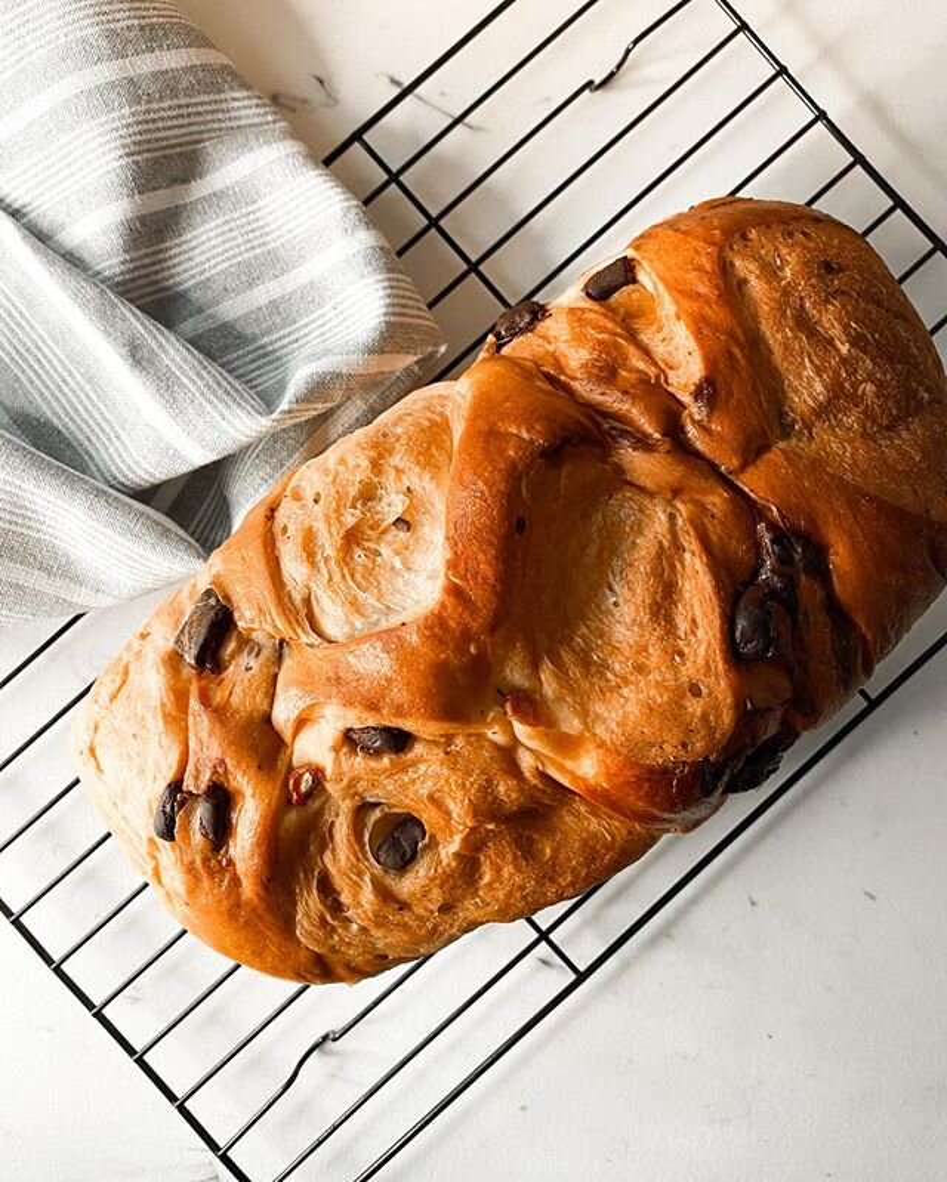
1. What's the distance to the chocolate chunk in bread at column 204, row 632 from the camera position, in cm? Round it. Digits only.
51
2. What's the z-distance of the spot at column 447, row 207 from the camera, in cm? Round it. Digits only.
63
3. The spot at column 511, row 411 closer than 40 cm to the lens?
No
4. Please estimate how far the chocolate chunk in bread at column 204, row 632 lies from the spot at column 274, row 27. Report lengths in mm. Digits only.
229
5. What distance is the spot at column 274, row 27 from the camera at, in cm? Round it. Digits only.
64
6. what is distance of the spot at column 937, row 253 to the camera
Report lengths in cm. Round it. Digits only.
63
